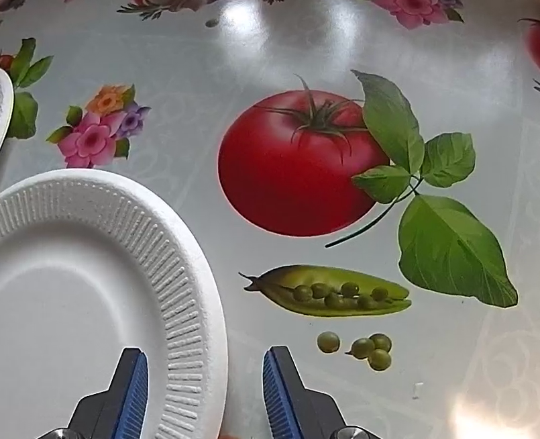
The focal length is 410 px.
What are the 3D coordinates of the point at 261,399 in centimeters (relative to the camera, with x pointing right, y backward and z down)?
(-0.2, -13.0, 6.0)

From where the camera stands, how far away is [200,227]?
160 mm

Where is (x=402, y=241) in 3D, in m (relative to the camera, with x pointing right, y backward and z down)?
(0.048, -0.144, 0.007)

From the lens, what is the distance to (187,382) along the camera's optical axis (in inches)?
5.14

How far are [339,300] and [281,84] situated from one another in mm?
100

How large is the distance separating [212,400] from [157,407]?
25 mm

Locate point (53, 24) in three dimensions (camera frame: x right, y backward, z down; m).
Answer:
(-0.153, -0.252, -0.150)

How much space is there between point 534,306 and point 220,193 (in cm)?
13.0

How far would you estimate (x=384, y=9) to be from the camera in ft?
0.631

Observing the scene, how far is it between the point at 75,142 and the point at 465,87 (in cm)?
19.1

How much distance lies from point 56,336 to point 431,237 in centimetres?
15.5

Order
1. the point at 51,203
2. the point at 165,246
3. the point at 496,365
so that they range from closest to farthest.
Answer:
1. the point at 496,365
2. the point at 165,246
3. the point at 51,203

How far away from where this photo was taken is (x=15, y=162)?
7.86 inches

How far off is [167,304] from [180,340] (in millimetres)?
15

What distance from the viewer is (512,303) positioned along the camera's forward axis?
0.127 m

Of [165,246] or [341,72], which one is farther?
[341,72]

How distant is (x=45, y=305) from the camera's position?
6.26 inches

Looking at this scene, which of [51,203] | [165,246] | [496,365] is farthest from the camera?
[51,203]

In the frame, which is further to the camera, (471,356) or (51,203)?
(51,203)

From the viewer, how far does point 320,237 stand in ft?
0.491

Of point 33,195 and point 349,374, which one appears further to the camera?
point 33,195

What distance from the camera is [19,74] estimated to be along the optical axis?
0.235 meters

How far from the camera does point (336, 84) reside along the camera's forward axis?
0.579ft
